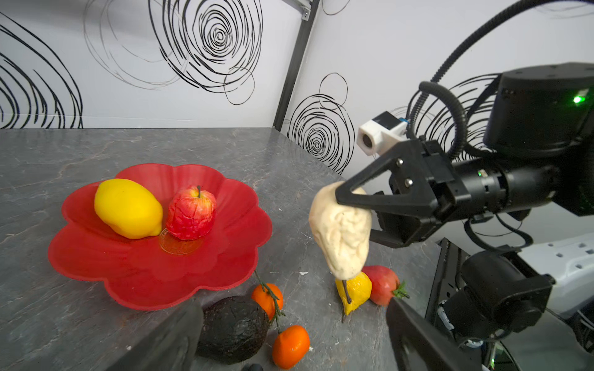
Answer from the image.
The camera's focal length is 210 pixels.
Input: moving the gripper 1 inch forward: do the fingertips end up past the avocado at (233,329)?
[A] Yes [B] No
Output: B
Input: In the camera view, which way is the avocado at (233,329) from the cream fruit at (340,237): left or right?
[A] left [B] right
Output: A
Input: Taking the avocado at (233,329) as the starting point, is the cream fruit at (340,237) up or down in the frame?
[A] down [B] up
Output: B
